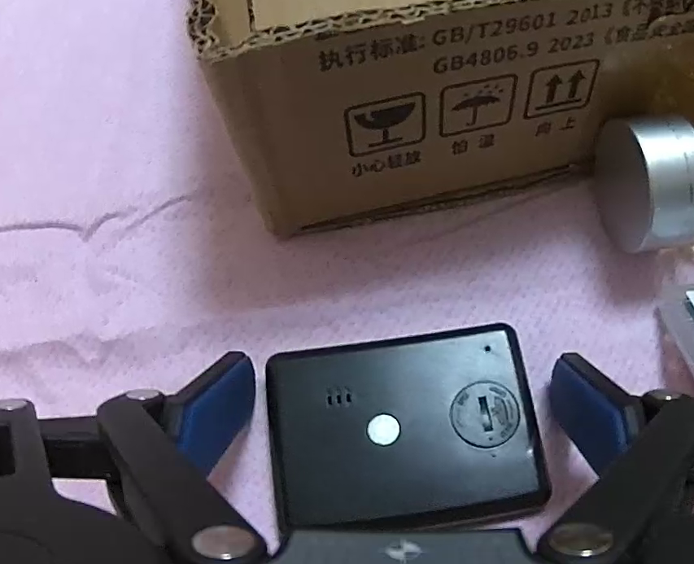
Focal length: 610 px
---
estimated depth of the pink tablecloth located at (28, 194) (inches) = 7.9
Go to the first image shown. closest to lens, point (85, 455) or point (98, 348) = point (85, 455)
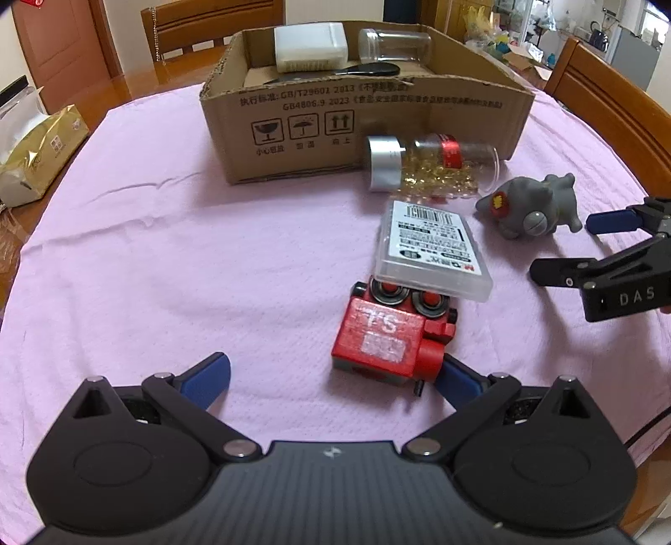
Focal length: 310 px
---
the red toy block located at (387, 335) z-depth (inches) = 5.1
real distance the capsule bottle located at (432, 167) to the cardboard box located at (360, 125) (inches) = 2.2
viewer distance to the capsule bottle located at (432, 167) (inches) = 7.2
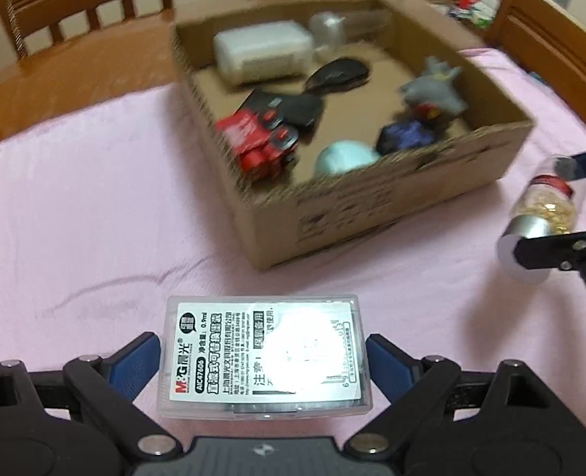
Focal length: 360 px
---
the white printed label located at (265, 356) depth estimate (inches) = 5.4
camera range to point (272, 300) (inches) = 5.9
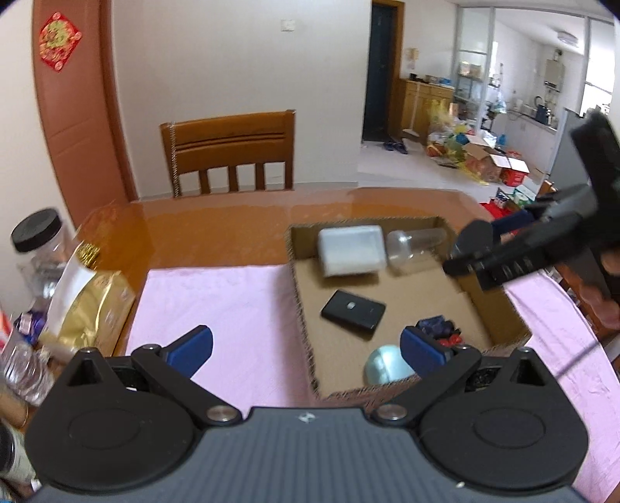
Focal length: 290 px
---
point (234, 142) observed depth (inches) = 29.4
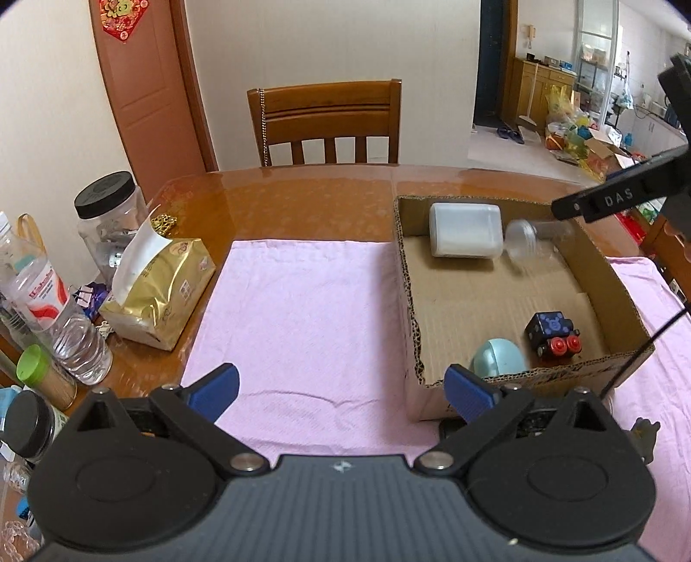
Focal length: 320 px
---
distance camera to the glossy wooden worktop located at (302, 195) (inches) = 20.5
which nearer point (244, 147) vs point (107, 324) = point (107, 324)
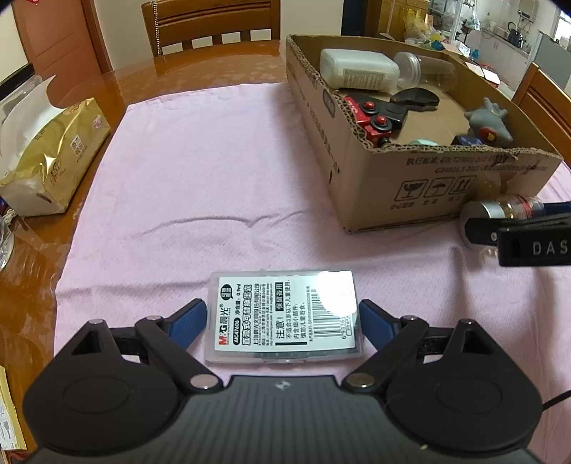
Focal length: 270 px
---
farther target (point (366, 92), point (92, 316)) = point (366, 92)
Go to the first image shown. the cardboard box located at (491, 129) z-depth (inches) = 6.1
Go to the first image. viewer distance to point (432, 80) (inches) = 5.3
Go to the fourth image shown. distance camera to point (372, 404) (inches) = 9.2
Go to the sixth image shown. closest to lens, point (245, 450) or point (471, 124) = point (245, 450)
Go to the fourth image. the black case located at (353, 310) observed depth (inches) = 13.1
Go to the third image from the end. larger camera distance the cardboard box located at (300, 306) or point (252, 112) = point (252, 112)
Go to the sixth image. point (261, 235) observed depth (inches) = 7.1
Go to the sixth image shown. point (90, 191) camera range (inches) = 8.2
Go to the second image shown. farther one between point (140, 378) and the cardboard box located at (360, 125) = cardboard box located at (360, 125)
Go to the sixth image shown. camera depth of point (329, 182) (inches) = 7.5
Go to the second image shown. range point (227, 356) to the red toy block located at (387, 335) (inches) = 3.2
